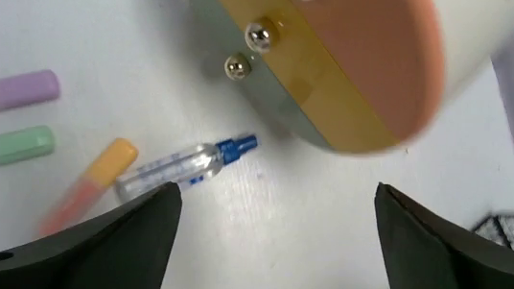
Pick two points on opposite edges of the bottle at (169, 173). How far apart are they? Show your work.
True size ~ 13.2 cm
Opposite edges: (117, 194), (257, 140)
Apparent size = sqrt((257 - 117)**2 + (194 - 140)**2) = 150 px
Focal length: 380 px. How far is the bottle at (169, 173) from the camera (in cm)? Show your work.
Depth = focal length * true size / apparent size = 380 * 13.2 / 150 = 33.4 cm
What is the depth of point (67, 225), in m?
0.31
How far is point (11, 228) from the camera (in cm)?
30.4
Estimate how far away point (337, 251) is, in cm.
40.0
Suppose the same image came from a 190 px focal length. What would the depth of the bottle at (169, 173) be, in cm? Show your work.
Depth = focal length * true size / apparent size = 190 * 13.2 / 150 = 16.7 cm
